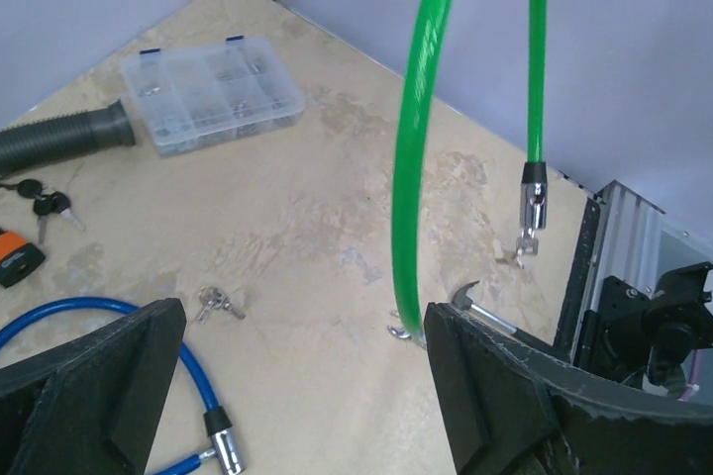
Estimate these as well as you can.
- Which way, and how far, should the hand shift sideways to be centered on the orange padlock? (Unit: millimetres) Number only. Use signs: + is left.
= 295
- How far the fingers are from the key seen at (x=43, y=203)? (Unit: millimetres) Number only.
= 428
- Does the TCP fall short of the orange padlock after 320 millimeters along its heading? True or false?
= false
